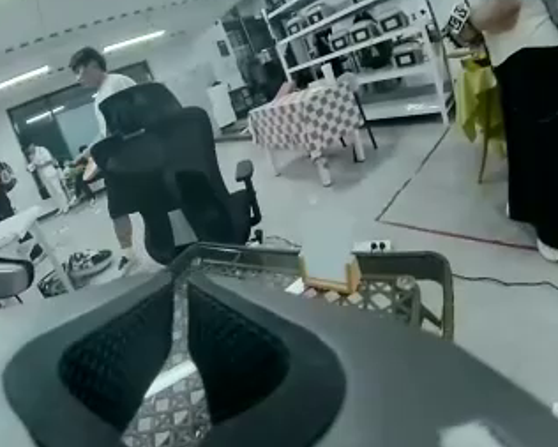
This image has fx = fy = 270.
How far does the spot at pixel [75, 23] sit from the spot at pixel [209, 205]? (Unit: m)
3.84
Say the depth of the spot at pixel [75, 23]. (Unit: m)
2.26
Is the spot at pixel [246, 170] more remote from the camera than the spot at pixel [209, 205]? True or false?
true
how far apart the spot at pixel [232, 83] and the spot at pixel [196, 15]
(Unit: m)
1.69
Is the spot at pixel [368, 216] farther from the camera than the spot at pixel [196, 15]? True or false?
false
